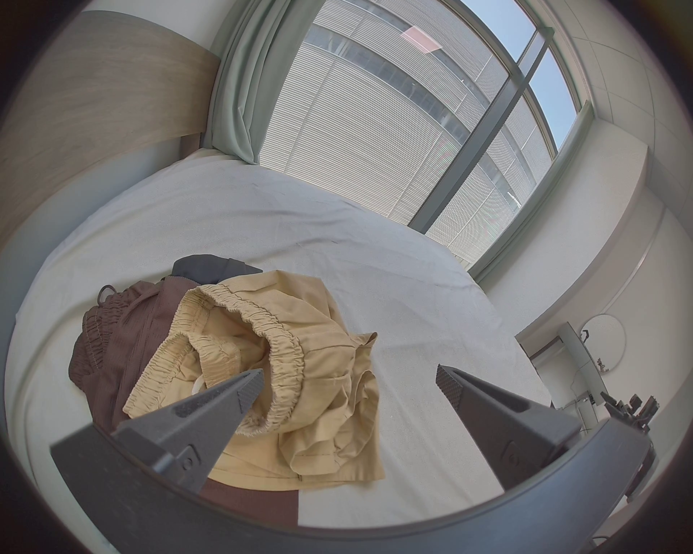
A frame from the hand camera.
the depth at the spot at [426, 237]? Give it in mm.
Around 1413 millimeters
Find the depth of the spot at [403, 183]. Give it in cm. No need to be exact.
Around 127 centimeters
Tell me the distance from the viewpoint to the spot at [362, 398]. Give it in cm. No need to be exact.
Around 24 centimeters
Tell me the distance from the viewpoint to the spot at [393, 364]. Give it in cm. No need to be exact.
Around 36 centimeters
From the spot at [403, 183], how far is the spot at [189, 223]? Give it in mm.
Around 1345 millimeters
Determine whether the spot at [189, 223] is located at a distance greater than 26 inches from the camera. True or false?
False
